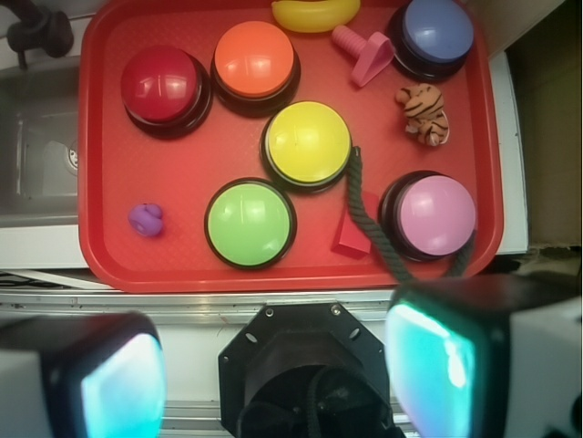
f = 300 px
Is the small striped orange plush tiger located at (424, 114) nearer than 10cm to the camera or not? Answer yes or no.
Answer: No.
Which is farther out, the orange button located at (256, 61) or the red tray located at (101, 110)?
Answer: I think the red tray.
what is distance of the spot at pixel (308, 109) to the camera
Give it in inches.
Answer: About 10.8in.
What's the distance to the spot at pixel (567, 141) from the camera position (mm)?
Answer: Roughly 255mm from the viewpoint.
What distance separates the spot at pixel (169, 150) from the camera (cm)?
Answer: Estimated at 31.5cm.
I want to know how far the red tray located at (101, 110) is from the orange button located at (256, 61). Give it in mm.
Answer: Just about 179mm.
